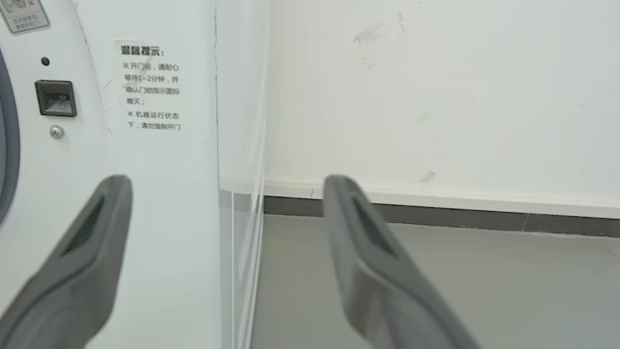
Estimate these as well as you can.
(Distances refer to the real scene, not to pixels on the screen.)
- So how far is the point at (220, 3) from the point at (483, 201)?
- about 0.841 metres
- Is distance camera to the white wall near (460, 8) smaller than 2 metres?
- yes
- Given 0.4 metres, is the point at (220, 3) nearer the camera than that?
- yes
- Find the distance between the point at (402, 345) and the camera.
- about 0.078 metres
